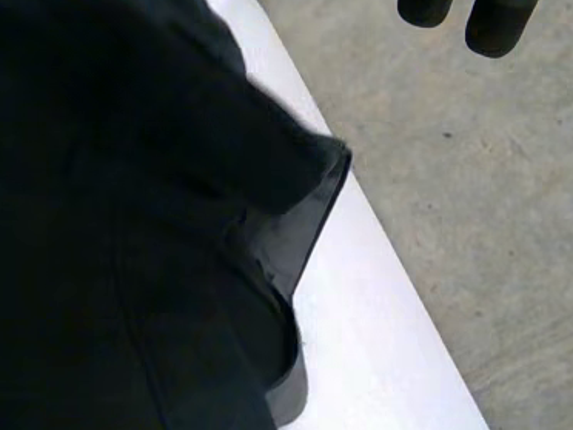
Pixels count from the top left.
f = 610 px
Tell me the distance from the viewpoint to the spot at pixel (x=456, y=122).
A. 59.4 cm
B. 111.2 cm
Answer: A.
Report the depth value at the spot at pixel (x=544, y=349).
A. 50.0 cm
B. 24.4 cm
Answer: A.
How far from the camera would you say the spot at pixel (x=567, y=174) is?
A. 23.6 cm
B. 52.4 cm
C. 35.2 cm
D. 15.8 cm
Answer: B.
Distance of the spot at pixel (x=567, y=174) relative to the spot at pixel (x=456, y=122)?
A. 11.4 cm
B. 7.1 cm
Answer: A.
